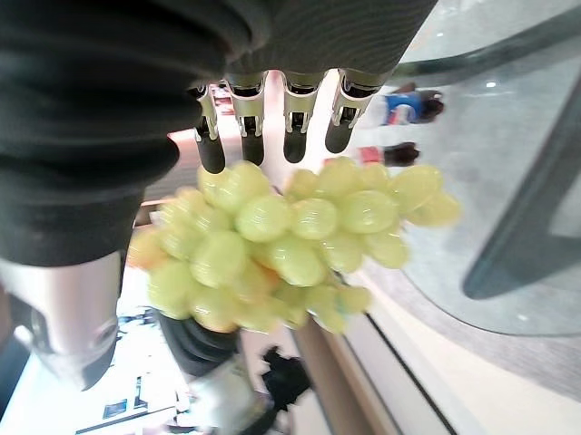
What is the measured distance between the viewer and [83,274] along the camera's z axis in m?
0.060

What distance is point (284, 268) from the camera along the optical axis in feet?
0.414

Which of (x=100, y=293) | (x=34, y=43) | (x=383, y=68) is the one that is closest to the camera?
(x=34, y=43)

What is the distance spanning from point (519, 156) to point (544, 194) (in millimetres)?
70

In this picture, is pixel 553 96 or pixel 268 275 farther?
pixel 553 96

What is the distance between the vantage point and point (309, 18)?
0.071 m

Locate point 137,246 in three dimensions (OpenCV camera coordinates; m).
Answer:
(-0.063, 0.006, 0.128)

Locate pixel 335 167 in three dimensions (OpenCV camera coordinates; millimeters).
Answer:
(28, -32, 140)

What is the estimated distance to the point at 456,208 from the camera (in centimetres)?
12.3

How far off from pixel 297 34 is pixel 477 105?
57.9 cm

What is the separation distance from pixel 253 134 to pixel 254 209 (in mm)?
41

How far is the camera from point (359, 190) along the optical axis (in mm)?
133

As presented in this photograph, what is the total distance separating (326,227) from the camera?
0.120 metres

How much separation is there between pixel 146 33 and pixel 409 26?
69mm

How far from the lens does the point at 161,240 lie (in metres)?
0.132

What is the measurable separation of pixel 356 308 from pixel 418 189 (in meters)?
0.068

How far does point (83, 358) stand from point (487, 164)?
2.055 ft

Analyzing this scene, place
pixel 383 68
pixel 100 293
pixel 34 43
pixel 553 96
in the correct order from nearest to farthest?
pixel 34 43, pixel 100 293, pixel 383 68, pixel 553 96

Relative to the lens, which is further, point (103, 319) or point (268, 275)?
point (268, 275)

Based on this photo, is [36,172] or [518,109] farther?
[518,109]

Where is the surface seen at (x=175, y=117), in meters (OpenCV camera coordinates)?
(-0.024, -0.027, 0.066)

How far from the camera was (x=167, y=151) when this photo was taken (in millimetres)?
66

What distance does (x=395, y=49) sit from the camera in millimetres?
88
